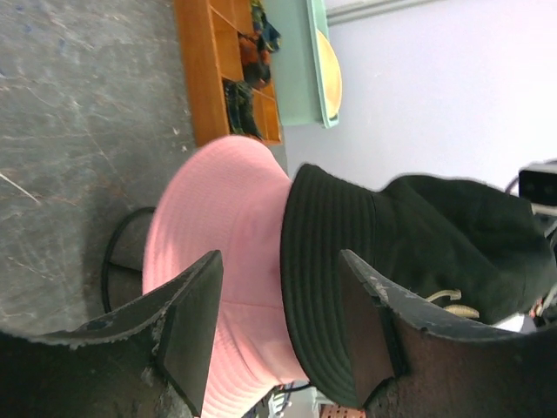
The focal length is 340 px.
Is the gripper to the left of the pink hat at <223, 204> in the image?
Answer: nope
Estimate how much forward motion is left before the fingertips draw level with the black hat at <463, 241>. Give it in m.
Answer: 0.042m
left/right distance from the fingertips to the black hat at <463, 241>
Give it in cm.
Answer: 12.0cm to the right
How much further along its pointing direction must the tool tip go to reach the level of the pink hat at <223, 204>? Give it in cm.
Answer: 9.2cm
